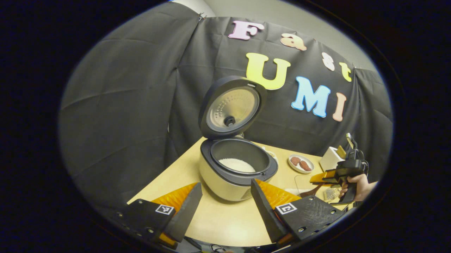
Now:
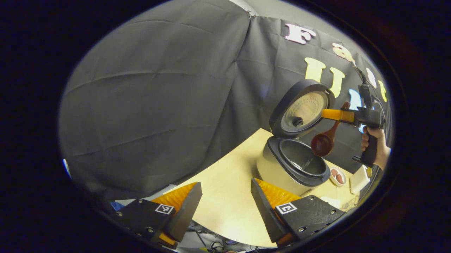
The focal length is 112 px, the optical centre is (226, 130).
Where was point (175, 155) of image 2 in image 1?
[136, 171]
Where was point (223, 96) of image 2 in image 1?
[168, 105]
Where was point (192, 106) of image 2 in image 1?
[138, 120]
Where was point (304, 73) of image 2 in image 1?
[245, 69]
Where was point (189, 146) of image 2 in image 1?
[145, 160]
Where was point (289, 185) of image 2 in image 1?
[225, 186]
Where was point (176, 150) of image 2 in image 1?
[135, 165]
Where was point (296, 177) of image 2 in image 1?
[230, 179]
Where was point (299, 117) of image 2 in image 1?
[229, 116]
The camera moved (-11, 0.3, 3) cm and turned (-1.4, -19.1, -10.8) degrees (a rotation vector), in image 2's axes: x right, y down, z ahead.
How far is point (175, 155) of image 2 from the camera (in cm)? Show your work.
Match in image 1: (136, 171)
Lens distortion: too large to triangulate
Depth ~ 73.6 cm
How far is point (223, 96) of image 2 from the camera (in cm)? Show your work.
Match in image 1: (168, 105)
Lens distortion: too large to triangulate
Depth ~ 85.1 cm
